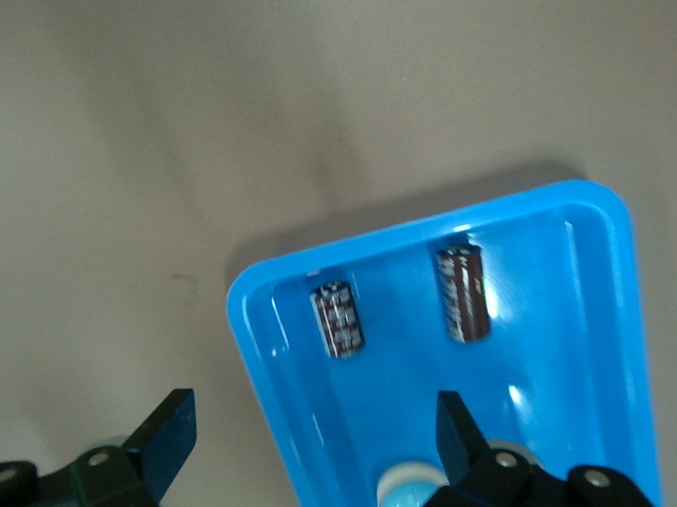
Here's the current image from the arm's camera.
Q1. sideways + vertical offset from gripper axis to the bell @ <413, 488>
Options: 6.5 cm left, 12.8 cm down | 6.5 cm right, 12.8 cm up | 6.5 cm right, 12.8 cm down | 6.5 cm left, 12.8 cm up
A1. 6.5 cm right, 12.8 cm down

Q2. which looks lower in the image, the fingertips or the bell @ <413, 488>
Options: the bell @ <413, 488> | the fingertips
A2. the bell @ <413, 488>

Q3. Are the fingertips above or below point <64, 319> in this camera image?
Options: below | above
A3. below

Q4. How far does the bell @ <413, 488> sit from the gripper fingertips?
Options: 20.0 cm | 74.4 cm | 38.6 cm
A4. 20.0 cm

